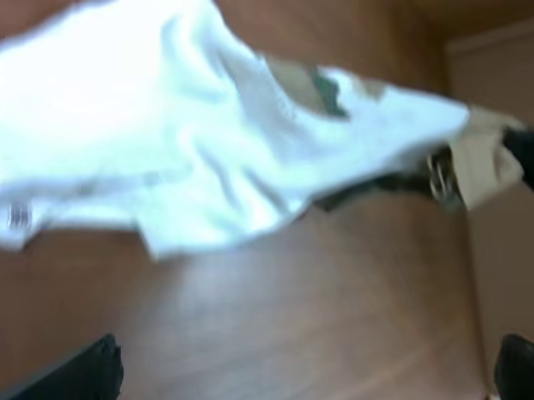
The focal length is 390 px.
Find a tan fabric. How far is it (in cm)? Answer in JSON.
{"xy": [487, 168], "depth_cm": 23.5}
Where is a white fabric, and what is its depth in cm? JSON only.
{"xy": [126, 113], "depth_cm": 20.6}
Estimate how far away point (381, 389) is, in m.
0.437
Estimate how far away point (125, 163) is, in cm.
20.8
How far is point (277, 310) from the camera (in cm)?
31.5
